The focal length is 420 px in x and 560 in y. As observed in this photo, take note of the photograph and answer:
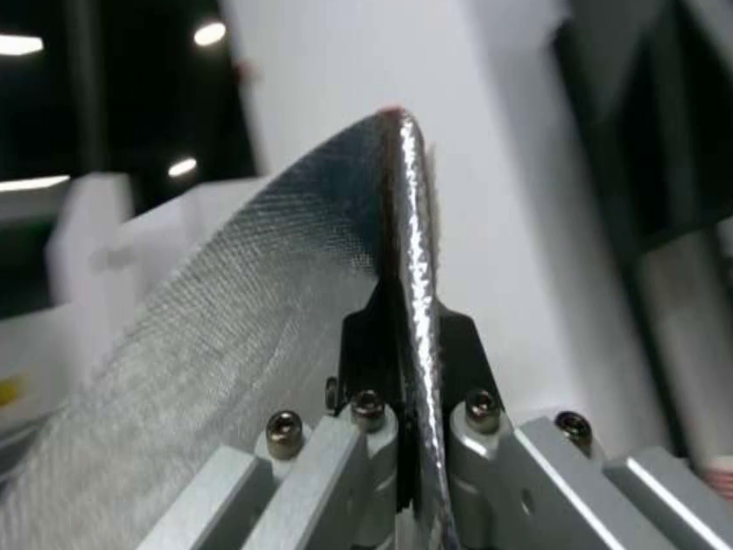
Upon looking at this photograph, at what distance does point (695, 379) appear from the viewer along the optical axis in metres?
0.881

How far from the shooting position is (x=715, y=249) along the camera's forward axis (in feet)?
2.921

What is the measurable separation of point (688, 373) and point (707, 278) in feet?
0.528

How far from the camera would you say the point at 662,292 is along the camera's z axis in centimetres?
89.0

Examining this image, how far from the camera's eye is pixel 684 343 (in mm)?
888

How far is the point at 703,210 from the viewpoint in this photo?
751 millimetres

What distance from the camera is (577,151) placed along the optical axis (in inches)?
35.04

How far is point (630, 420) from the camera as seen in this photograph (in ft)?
2.612

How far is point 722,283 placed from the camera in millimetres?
886

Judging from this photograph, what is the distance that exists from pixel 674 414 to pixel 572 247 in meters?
0.322

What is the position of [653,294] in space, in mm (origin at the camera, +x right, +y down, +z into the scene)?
(602, 32, 880)

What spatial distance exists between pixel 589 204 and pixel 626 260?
0.111 m

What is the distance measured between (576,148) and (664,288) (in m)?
0.294

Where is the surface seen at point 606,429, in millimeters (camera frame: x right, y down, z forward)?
(450, 218, 783)

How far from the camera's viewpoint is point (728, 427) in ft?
2.928

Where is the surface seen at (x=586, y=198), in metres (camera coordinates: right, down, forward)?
(0.456, -0.119, 0.875)
